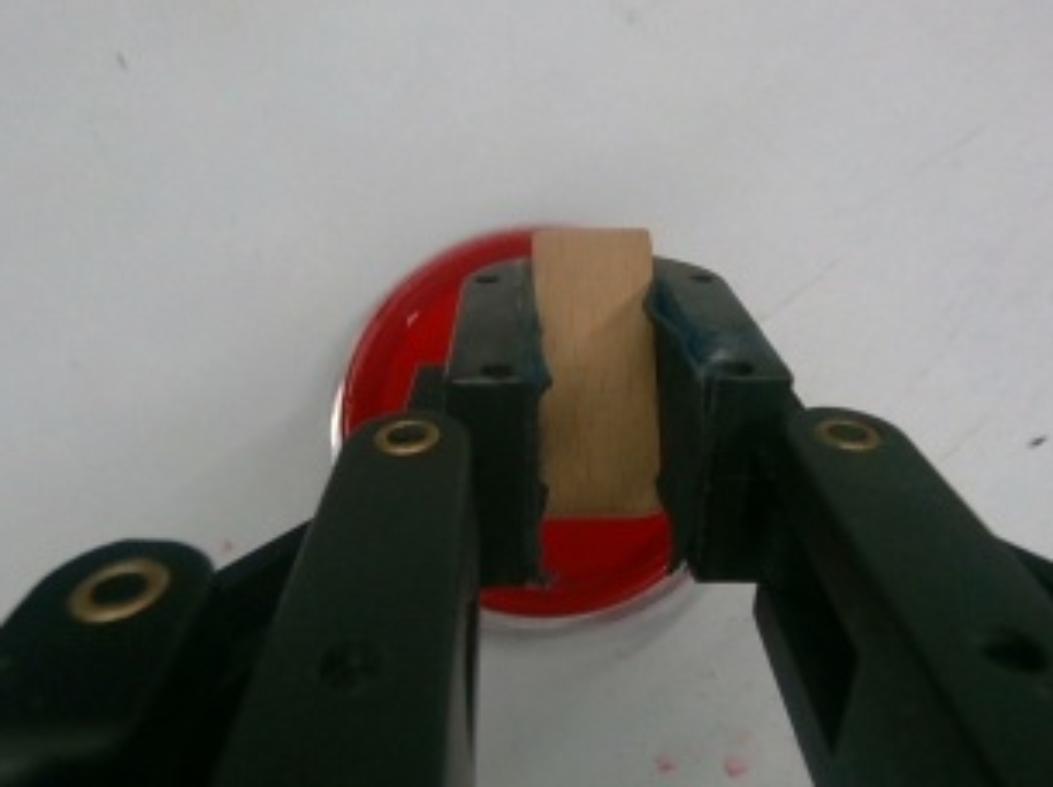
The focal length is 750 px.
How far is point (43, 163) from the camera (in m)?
0.174
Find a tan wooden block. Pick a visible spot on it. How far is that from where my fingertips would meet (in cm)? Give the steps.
Where the fingertips would meet: pixel (582, 340), depth ≈ 10.8 cm
Tan wooden block: pixel (592, 364), depth ≈ 10.2 cm
Forward = object depth − fingertip depth = 10.2 − 10.8 = -0.6 cm
Right of the fingertips ≈ 0.1 cm
Down from the fingertips ≈ 0.3 cm
Total distance = √(forward² + right² + down²) = √((-0.6)² + 0.1² + 0.3²) = 0.7 cm
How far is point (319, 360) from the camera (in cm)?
15.8
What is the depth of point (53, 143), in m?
0.176
